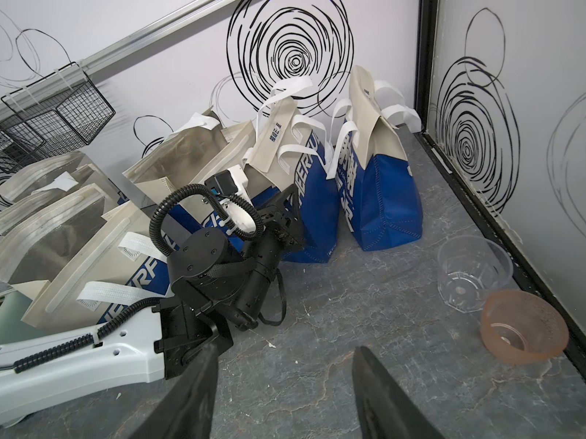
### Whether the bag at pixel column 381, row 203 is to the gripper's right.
yep

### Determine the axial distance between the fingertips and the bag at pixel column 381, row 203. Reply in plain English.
Looking down the gripper's axis, the fingertips are behind the bag at pixel column 381, row 203 by 32.5 cm.

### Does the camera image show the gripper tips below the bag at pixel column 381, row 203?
Yep.

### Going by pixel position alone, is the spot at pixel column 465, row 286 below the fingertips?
Nope.

